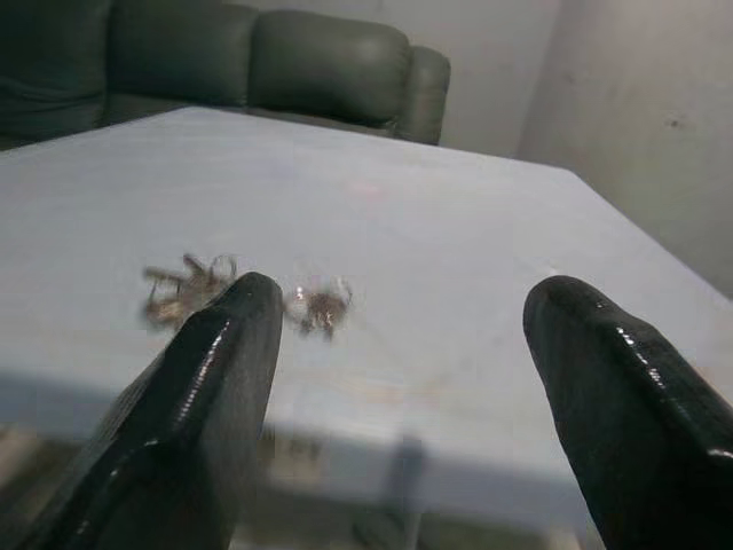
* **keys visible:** yes
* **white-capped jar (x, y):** no white-capped jar in view
